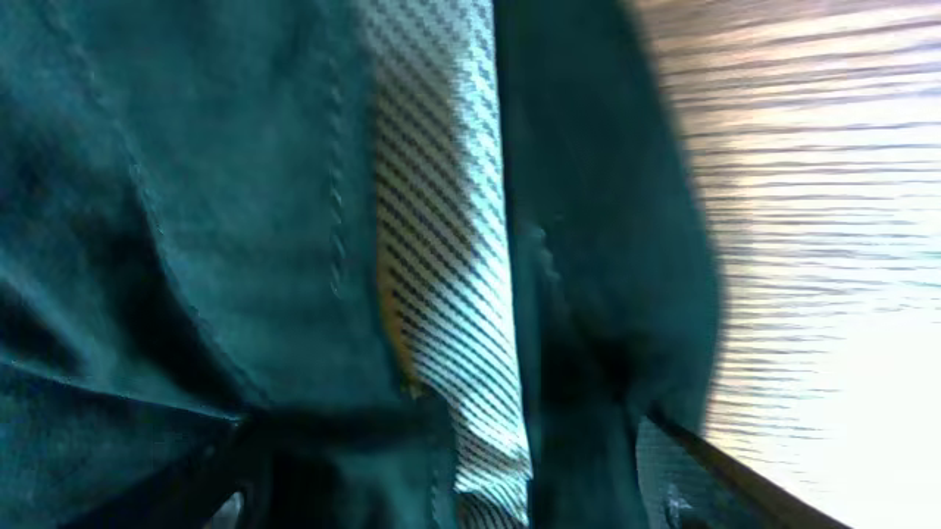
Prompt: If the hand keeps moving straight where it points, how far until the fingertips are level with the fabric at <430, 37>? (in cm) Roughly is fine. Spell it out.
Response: Two centimetres.

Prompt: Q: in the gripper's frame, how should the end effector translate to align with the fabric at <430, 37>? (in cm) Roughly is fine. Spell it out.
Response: Left: one centimetre and up: seven centimetres.

